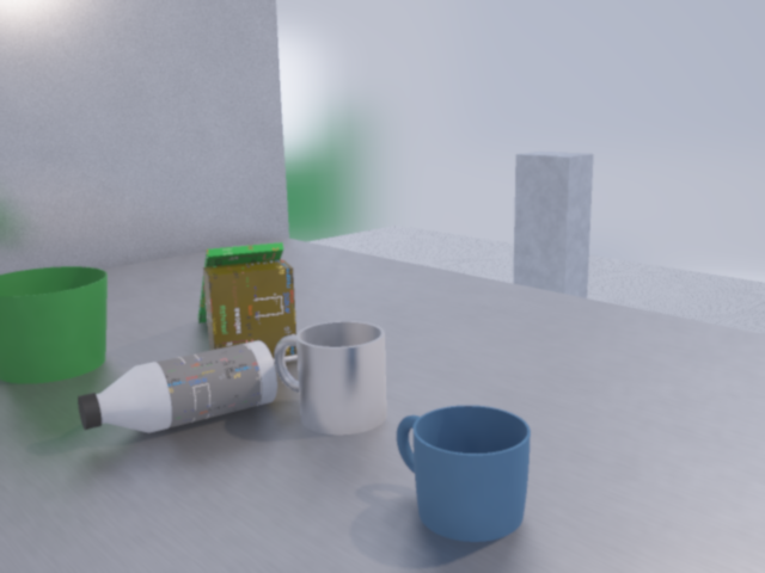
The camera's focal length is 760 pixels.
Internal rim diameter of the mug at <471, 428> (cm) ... 8
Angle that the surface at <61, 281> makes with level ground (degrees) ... 84
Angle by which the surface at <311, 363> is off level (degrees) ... 90
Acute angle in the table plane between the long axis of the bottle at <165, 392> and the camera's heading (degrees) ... 58
